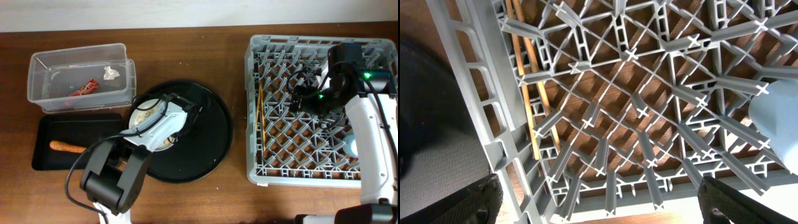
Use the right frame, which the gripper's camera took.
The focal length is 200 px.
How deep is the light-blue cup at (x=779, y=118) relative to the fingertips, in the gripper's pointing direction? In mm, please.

104 millimeters.

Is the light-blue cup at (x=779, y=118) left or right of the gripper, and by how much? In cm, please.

Right by 17.7 centimeters.

